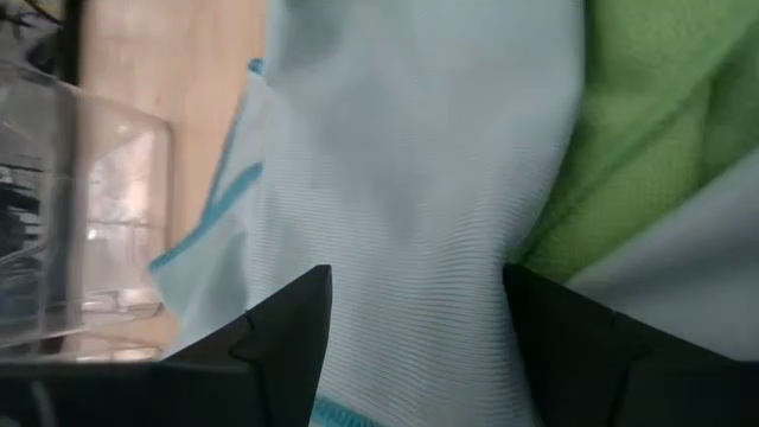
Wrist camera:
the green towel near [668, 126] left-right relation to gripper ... Right
